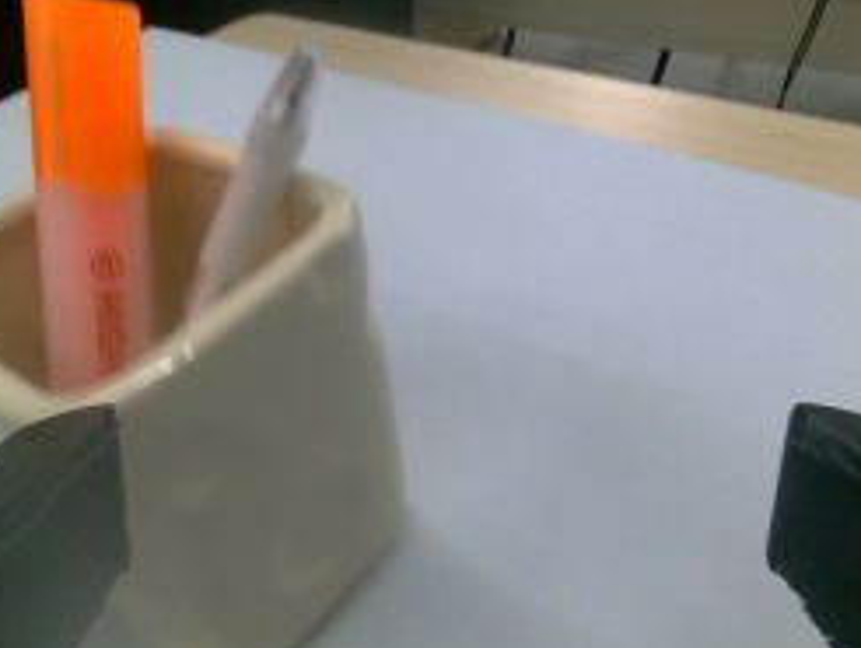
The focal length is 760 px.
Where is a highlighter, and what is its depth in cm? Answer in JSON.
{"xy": [85, 180], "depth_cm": 16.8}
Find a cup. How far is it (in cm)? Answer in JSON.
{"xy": [236, 443], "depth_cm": 14.1}
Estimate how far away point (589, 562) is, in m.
0.208
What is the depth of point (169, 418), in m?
0.128
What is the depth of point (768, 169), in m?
0.368
